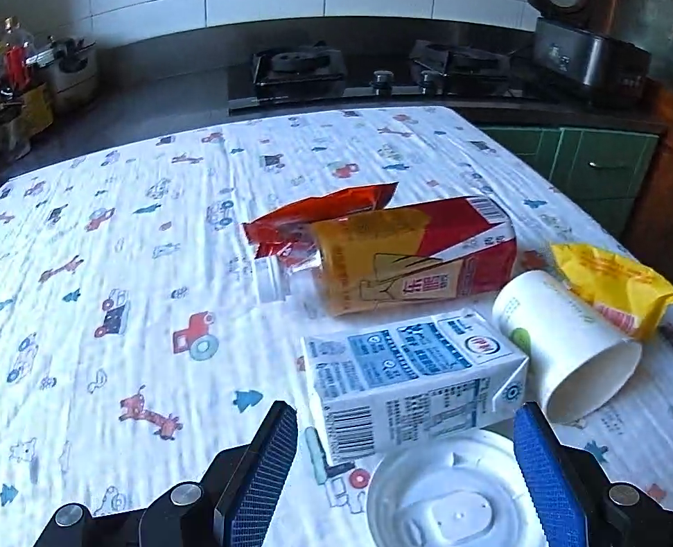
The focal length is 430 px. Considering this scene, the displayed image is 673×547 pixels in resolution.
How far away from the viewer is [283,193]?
43.9 cm

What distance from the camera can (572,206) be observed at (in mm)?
429

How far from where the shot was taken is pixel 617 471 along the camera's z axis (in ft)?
0.63

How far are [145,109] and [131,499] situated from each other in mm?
790

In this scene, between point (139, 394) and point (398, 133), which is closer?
point (139, 394)

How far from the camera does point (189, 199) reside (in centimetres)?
44.1

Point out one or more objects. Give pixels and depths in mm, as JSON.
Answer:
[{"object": "littered table", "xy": [56, 408], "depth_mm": 240}]

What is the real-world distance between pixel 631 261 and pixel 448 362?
146 millimetres

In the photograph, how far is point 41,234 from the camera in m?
0.41

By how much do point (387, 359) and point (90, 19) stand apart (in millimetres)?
1207

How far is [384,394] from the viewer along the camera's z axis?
184 millimetres

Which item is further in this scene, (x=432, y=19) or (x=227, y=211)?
(x=432, y=19)

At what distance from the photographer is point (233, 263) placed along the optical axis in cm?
35.1

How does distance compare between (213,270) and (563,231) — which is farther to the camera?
(563,231)

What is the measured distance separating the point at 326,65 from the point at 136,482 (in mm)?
883

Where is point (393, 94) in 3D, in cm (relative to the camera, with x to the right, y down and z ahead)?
(10.3, -35.9, 79.9)

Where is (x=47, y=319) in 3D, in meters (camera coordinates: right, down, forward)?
(-0.252, 0.034, 0.305)

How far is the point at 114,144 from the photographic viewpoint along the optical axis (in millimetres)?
634
